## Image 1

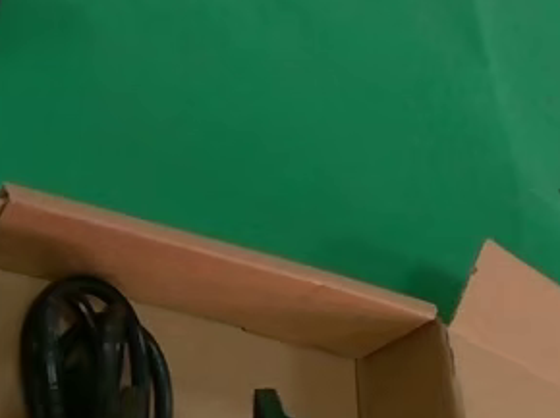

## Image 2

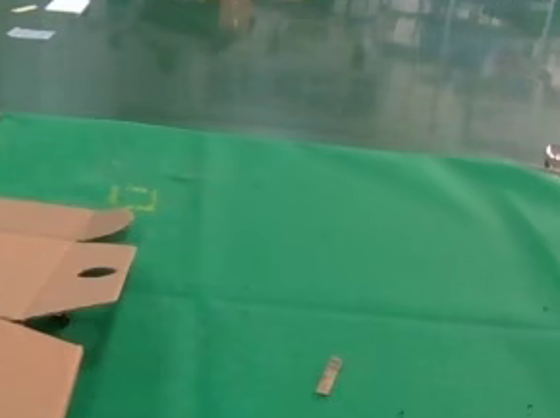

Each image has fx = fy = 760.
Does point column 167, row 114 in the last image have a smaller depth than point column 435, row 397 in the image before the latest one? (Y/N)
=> N
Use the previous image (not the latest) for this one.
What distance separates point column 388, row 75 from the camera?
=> 444 mm
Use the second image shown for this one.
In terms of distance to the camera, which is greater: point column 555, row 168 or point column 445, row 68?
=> point column 445, row 68
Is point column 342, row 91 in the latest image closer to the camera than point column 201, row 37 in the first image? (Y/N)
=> N
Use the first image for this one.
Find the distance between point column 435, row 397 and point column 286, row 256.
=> 85 mm
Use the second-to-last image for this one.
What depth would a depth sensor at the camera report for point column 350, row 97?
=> 418 mm
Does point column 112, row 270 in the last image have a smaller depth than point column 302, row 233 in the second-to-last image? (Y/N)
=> N
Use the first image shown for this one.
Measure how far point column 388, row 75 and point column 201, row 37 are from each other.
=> 121 mm
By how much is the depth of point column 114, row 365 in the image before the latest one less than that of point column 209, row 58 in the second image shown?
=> 2863 mm
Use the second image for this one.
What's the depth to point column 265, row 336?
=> 497 mm
